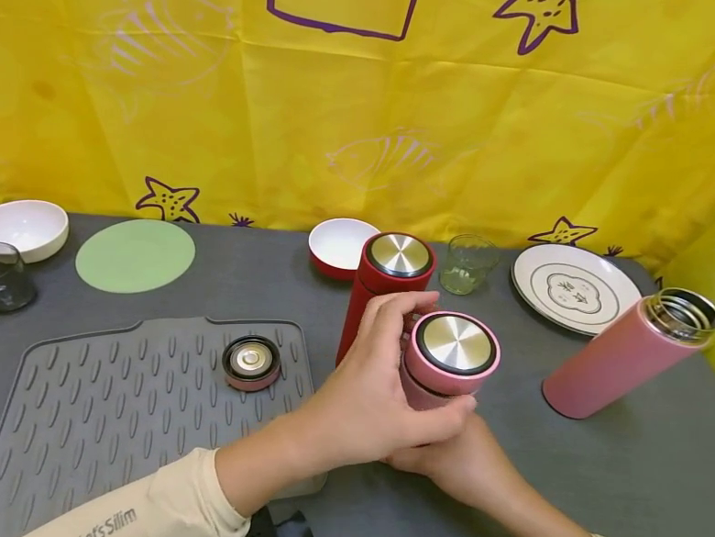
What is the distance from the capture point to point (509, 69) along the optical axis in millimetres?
512

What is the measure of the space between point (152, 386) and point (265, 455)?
26.0cm

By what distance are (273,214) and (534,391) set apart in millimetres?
458

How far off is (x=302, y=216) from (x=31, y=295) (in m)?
0.377

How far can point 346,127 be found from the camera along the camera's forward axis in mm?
533

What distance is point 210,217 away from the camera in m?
0.669

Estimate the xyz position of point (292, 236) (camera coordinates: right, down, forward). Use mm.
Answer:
(-105, -57, 685)

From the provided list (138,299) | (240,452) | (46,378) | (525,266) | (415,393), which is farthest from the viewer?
(525,266)

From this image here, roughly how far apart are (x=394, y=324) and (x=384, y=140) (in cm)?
34.4

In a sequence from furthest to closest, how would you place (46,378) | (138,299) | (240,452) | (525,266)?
(525,266), (138,299), (46,378), (240,452)

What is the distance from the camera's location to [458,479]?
1.178 ft

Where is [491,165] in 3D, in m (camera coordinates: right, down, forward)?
(0.193, -0.165, 0.627)

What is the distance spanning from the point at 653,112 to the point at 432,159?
0.879 feet

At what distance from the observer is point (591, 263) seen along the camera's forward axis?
66.2 cm

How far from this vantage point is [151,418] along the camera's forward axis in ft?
1.451

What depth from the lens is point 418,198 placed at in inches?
26.14

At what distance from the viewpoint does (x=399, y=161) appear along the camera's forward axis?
59.6 cm

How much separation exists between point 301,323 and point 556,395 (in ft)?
1.098

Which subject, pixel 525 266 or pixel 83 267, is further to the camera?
pixel 525 266

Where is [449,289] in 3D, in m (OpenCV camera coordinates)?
(0.139, 0.035, 0.650)

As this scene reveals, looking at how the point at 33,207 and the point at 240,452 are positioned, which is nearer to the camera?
the point at 240,452

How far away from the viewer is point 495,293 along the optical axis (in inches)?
25.56

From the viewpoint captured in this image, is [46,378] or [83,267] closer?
[46,378]
